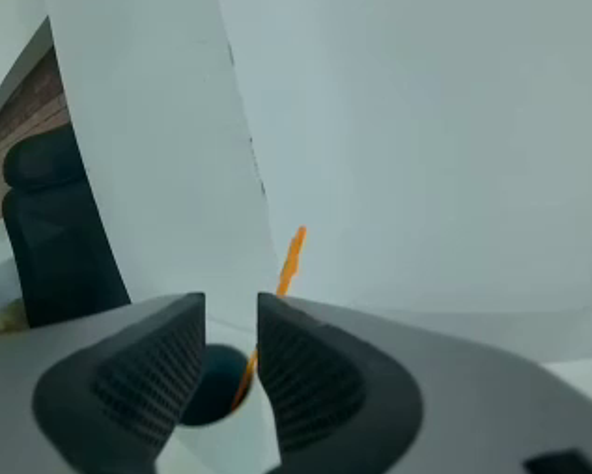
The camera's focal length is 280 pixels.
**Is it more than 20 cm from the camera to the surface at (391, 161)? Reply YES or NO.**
YES

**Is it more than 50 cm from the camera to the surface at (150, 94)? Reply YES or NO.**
NO

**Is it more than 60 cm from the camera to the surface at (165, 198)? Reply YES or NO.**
NO

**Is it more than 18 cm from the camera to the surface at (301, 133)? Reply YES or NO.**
YES

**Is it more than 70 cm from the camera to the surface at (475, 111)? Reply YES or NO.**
NO

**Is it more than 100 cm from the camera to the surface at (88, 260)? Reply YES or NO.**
NO

